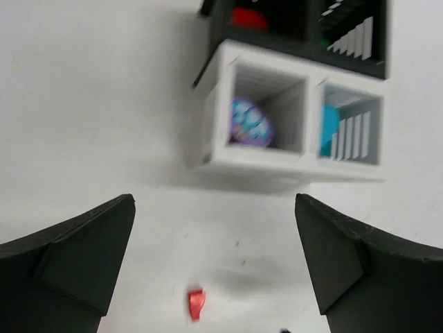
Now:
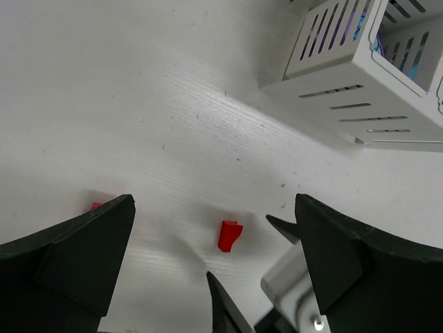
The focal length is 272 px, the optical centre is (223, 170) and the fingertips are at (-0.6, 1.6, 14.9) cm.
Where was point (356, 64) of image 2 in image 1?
[219, 159]
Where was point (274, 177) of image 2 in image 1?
[226, 239]
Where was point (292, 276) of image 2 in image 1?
out of view
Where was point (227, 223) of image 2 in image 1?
[192, 292]
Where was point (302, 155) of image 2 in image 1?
[248, 211]
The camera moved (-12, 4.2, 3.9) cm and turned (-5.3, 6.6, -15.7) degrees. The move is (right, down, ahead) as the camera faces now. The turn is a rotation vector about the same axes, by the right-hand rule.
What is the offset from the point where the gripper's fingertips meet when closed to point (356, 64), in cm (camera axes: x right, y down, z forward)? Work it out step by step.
Same point in image 1: (219, 159)
Lens distortion: small
Without the rotation = (219, 159) rotated by (5.3, -6.6, 15.7) degrees = (194, 129)
Parallax in x = 194 - 356 = -162 px
Pixels from centre = 194 - 223 = -29 px
Depth = (focal length * move right - pixels from centre * move ahead) / parallax = (272 * (-12) - (-29) * 3.9) / (-162) = (-3264 - (-113.1)) / (-162) = -3150.9 / (-162) = 19.4 cm
Right of the camera ~ 9.6 cm
Down from the camera ~ -7.7 cm
From the fingertips = (right, down, depth) - fingertips = (9.6, -7.7, 19.4) - (-0.6, 1.6, 14.9) = (10.2, -9.3, 4.5) cm
Would closing now pinch that exact spot? no
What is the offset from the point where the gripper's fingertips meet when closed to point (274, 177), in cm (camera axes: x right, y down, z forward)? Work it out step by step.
Same point in image 1: (226, 239)
Lens distortion: small
Without the rotation = (226, 239) rotated by (5.3, -6.6, 15.7) degrees = (180, 208)
Parallax in x = 180 - 274 = -94 px
Pixels from centre = 180 - 223 = -43 px
Depth = (focal length * move right - pixels from centre * move ahead) / parallax = (272 * (-12) - (-43) * 3.9) / (-94) = (-3264 - (-167.7)) / (-94) = -3096.3 / (-94) = 32.9 cm
Right of the camera = (x - centre x) * depth / focal length = (274 - 223) * 32.9 / 272 = 6.2 cm
Down from the camera = (y - centre y) * depth / focal length = (177 - 170) * 32.9 / 272 = 0.8 cm
From the fingertips = (right, down, depth) - fingertips = (6.2, 0.8, 32.9) - (-0.6, 1.6, 14.9) = (6.8, -0.8, 18.0) cm
Would closing now pinch that exact spot? no
